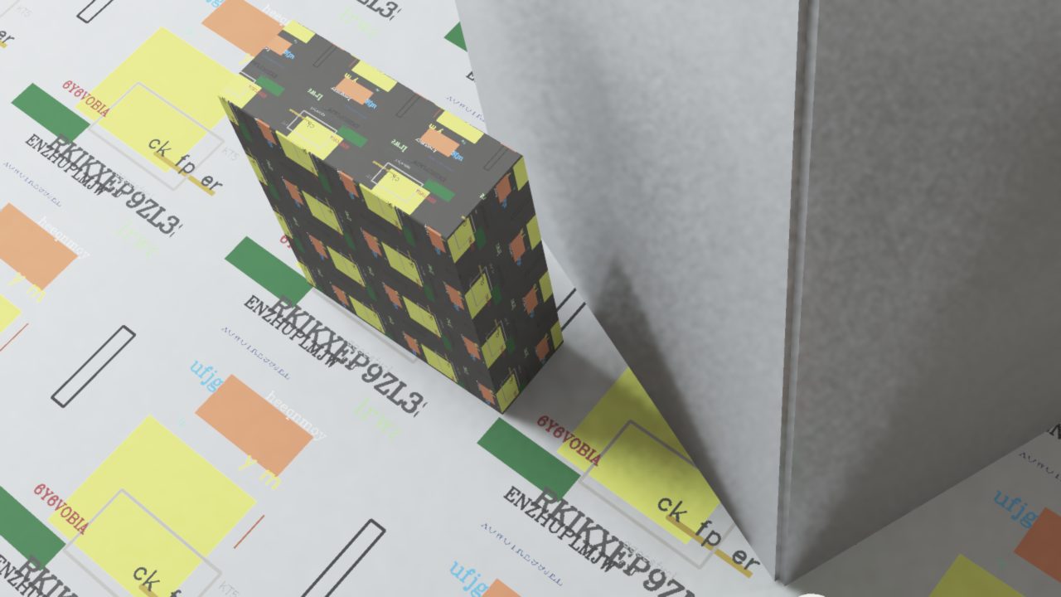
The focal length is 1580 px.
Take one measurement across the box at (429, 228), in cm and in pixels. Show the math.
Real span ≈ 25.3 cm
Edge pixels: (223, 89), (557, 315)
Apparent span = √((557 - 223)² + (315 - 89)²) = 403 px
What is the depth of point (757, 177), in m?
0.61
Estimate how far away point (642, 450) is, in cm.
100.2
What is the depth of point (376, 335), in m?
1.07
